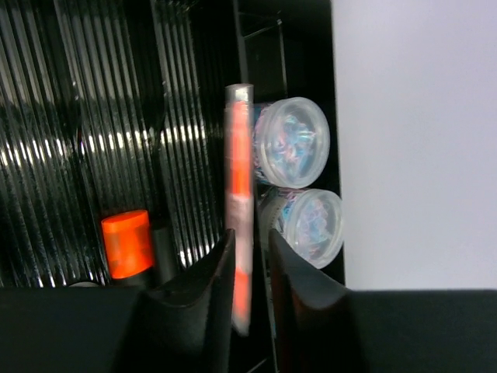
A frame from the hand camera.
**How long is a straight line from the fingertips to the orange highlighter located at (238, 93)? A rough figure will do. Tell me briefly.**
85 mm in a straight line.

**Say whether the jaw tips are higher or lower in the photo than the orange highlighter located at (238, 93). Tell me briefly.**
The jaw tips are lower in the photo.

